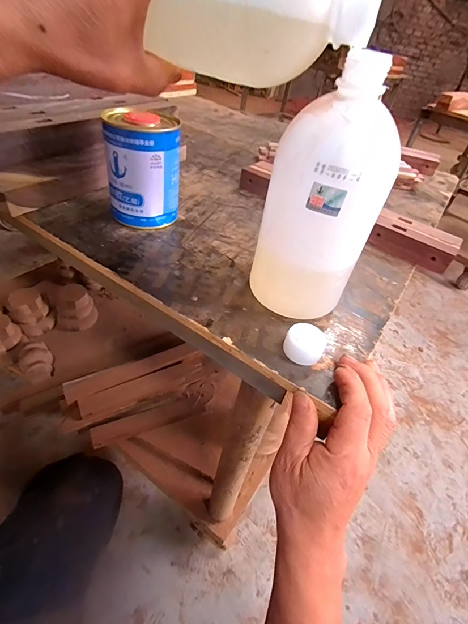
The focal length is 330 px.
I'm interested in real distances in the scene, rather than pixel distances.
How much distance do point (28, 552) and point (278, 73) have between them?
0.655 m

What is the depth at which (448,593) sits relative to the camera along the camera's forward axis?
2.525ft

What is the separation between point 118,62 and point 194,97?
2.987 feet

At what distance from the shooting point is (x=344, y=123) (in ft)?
0.716

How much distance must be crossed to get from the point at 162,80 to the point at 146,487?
2.908ft

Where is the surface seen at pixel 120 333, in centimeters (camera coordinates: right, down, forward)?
(-32.6, 6.3, 94.1)

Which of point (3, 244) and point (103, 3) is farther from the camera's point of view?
point (3, 244)

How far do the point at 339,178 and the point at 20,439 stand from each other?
1.040 m

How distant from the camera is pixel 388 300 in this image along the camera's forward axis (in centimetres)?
36.3

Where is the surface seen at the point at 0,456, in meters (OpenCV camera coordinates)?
(-0.615, 0.381, 0.863)

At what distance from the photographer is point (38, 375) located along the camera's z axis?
752 mm

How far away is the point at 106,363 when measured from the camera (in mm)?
855

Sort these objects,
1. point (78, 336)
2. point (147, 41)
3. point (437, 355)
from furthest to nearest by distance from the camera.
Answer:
point (437, 355)
point (78, 336)
point (147, 41)

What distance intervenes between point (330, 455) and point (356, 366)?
0.239 feet

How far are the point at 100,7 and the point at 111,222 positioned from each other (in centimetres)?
24.3

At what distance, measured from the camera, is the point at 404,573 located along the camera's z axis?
2.580ft

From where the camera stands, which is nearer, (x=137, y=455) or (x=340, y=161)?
(x=340, y=161)

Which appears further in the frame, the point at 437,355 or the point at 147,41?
the point at 437,355

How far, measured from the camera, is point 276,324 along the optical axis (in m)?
0.312

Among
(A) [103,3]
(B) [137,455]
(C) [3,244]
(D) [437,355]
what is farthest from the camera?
(C) [3,244]

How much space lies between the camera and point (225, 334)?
0.294 metres

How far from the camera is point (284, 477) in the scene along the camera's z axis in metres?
0.252

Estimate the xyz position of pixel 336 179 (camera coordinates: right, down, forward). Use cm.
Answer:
(7.0, -9.1, 22.5)
